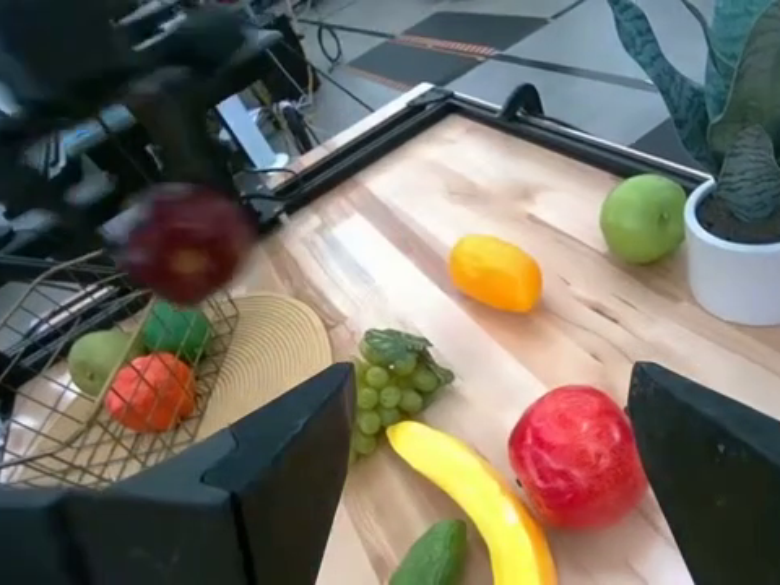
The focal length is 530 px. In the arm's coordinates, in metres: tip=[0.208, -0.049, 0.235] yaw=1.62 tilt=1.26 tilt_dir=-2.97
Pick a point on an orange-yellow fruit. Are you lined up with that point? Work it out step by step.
Orange-yellow fruit: pixel (496, 272)
Spot straight below the gripper: below the picture
Offset right in the picture ~ -0.040 m
Offset up in the picture ~ 0.286 m
Picture right, in the arm's axes = (cos(yaw), sin(yaw)) = (cos(1.62), sin(1.62)) = (-0.049, 0.999)
Picture up, in the arm's axes = (-sin(yaw), cos(yaw)) = (-0.999, -0.049)
Move = offset right * picture right + offset up * picture up = -0.040 * (-0.049, 0.999) + 0.286 * (-0.999, -0.049) = (-0.284, -0.054) m
Goal = tip + move = (0.208, -0.049) + (-0.284, -0.054) = (-0.076, -0.103) m
Distance to move = sqrt((-0.284)**2 + (-0.054)**2) = 0.289 m
Lined up (within 0.02 m)? 0.289 >= 0.02, so no
